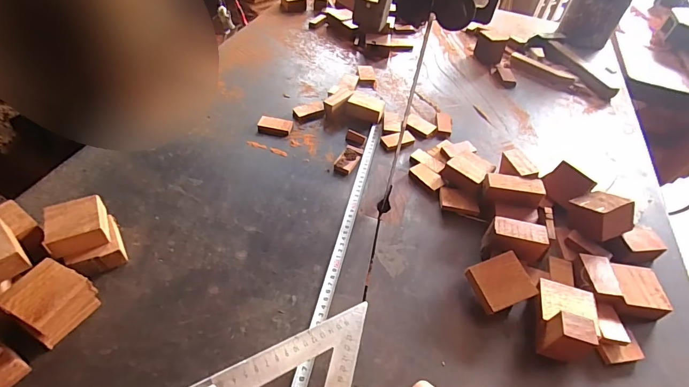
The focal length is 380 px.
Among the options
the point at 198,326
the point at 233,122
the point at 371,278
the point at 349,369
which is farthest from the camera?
the point at 233,122

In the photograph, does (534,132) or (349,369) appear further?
(534,132)

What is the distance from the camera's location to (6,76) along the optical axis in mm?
631

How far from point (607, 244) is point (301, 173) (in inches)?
17.39

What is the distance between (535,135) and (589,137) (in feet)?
0.366

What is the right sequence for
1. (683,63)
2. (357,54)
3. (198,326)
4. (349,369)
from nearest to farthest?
(349,369) → (198,326) → (357,54) → (683,63)

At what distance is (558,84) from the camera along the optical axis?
0.839 metres

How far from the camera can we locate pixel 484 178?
539mm

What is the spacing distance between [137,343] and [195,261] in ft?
0.344

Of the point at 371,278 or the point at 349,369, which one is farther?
the point at 371,278

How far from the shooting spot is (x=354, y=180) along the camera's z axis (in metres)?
0.575

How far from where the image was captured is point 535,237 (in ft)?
1.501

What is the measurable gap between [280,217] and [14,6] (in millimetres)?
532

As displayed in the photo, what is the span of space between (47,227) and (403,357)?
0.410 m

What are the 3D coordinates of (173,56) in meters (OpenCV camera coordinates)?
(-0.444, -0.354, 0.975)

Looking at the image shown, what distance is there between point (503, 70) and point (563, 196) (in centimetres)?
41.1

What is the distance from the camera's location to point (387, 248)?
0.496 metres

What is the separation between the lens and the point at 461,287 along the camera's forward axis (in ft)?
1.521

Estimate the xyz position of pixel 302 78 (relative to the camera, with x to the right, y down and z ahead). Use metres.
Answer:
(-0.084, -0.230, 0.754)

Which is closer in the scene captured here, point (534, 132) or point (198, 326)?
point (198, 326)

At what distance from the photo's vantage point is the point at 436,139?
0.656 meters

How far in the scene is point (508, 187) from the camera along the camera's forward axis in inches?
20.31

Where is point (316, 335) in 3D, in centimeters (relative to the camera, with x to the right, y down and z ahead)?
(-2.7, 13.9, 36.6)
